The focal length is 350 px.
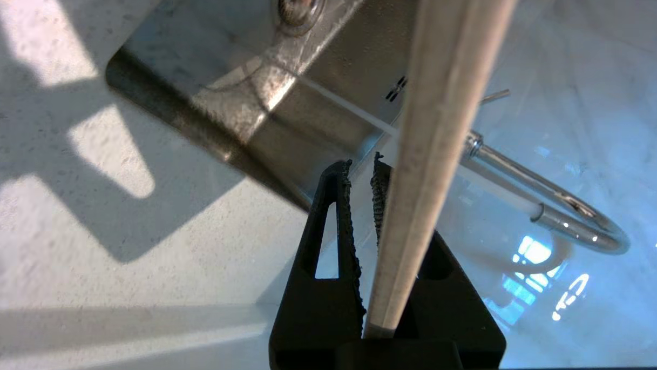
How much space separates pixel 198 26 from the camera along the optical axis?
44.0 cm

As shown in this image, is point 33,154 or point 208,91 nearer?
point 33,154

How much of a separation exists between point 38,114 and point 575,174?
2.198ft

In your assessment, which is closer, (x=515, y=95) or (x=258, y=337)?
(x=258, y=337)

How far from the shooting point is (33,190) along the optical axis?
197 mm

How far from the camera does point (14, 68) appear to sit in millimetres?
161

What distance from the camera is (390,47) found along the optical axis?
600mm

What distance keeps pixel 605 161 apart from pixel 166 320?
2.182 ft

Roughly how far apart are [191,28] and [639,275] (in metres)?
0.71

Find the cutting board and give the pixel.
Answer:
(441,113)

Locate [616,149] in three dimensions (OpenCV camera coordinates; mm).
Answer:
(464, -57, 550)

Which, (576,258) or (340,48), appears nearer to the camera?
(576,258)

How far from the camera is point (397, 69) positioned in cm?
58.8

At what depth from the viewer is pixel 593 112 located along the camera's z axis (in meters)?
0.58

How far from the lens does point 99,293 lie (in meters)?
0.28

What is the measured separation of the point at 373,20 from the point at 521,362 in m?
0.61

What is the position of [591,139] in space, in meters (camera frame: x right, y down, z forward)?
(0.435, -0.075, 0.566)

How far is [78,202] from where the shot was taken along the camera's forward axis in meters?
0.22
